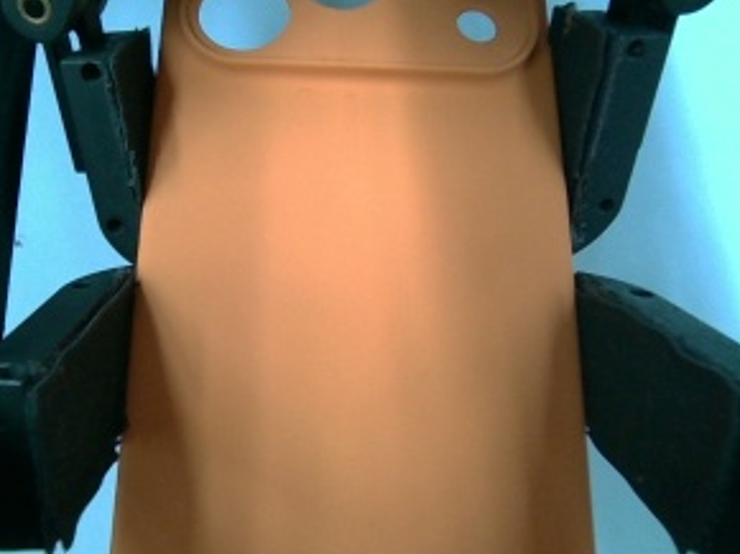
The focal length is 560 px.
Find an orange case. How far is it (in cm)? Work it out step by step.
Location: (358, 430)
Opposite edges: (141, 257), (570, 257)
Size in the image = 570 - 141 = 429 px
True size ≈ 6.8 cm
Depth = focal length × true size / size in the image = 560 × 6.8 / 429 = 8.9 cm
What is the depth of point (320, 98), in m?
0.101
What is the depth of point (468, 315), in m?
0.084
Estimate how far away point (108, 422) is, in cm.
7.6
